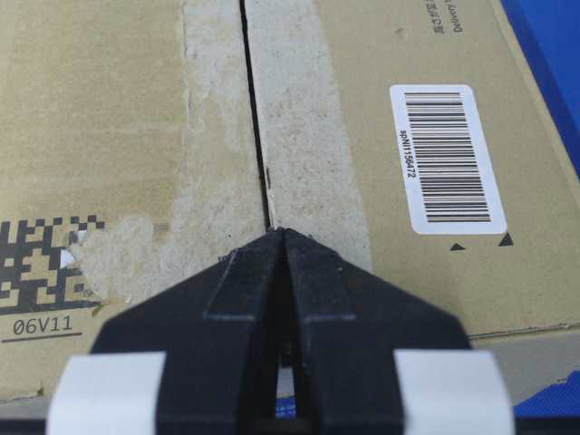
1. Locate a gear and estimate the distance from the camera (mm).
not in the image
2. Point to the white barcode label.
x=449, y=157
